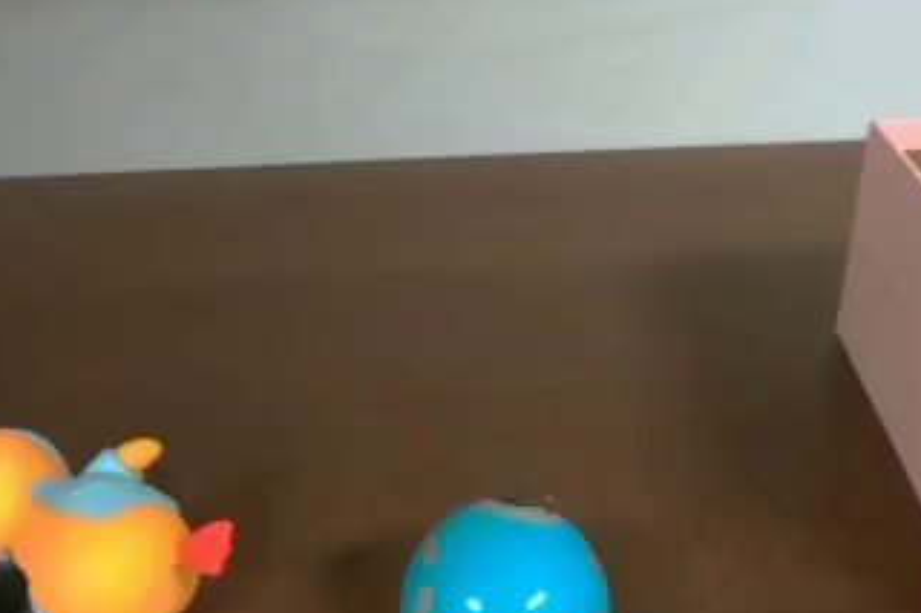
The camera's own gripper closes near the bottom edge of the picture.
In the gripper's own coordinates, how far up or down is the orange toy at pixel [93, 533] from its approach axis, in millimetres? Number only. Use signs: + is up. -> -115
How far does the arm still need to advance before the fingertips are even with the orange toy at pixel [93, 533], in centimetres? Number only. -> 14.1
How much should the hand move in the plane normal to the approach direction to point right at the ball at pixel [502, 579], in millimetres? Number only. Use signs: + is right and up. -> 2, -106
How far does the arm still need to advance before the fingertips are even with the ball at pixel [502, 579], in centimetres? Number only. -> 11.4
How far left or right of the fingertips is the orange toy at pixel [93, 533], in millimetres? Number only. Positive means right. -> -118
